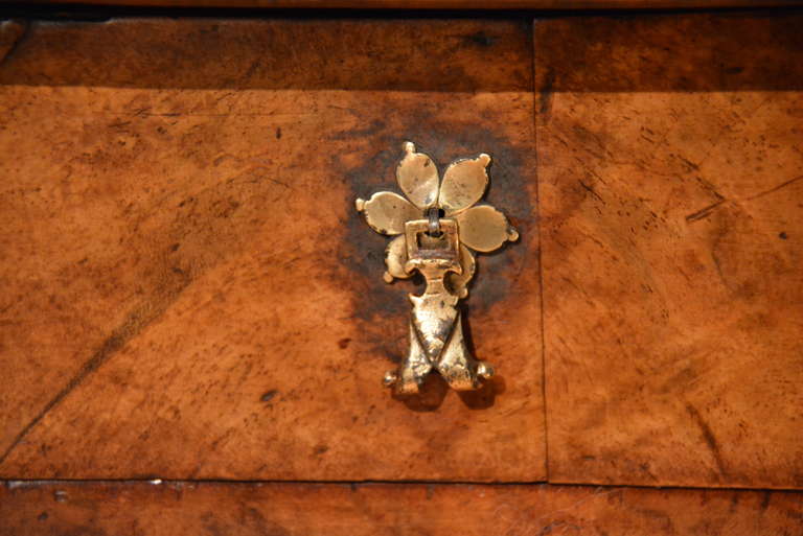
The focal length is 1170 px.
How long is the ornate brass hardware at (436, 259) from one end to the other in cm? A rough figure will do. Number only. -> 6
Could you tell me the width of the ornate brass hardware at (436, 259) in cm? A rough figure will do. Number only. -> 3
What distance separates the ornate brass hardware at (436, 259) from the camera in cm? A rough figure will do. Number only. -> 29
